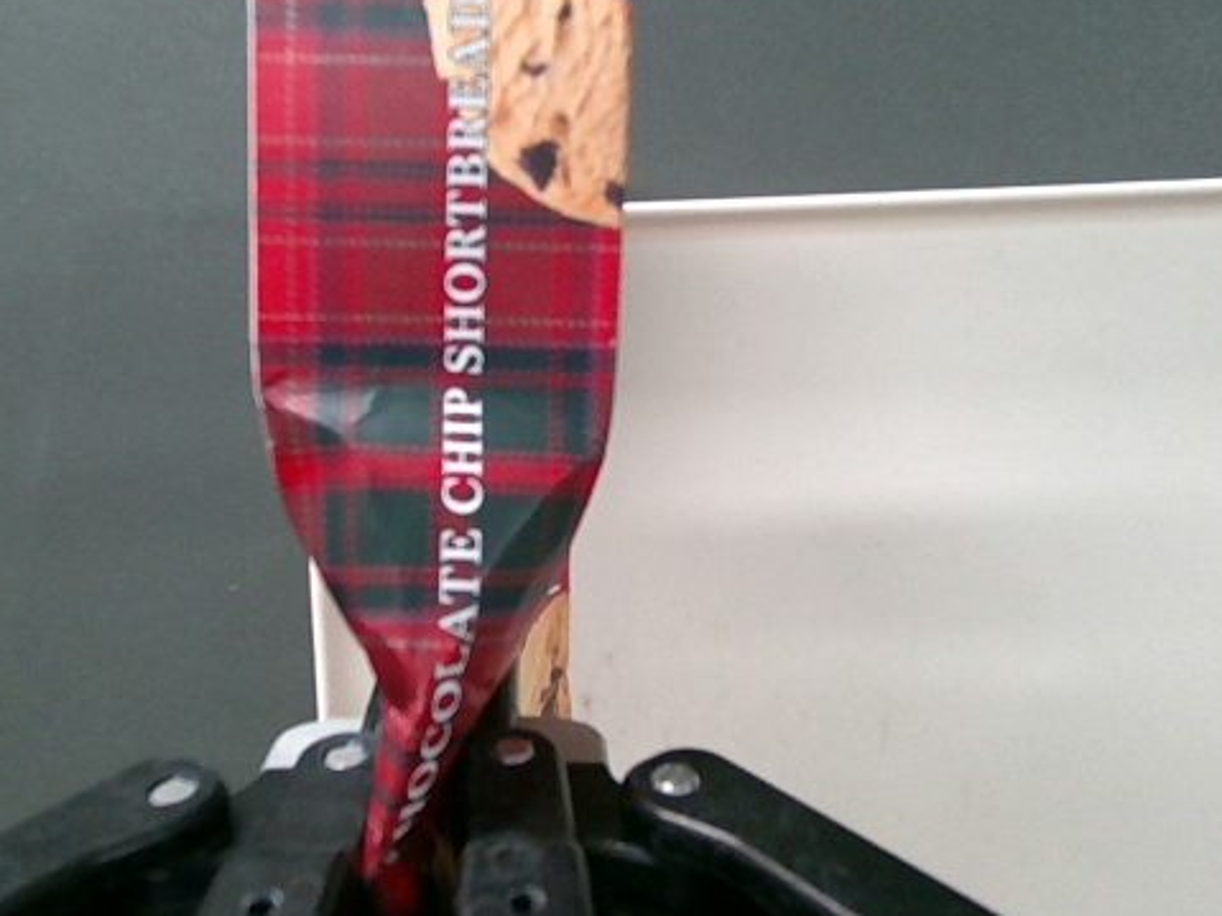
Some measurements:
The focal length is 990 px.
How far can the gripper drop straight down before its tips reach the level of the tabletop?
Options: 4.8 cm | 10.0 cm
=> 10.0 cm
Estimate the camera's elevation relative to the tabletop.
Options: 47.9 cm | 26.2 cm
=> 26.2 cm
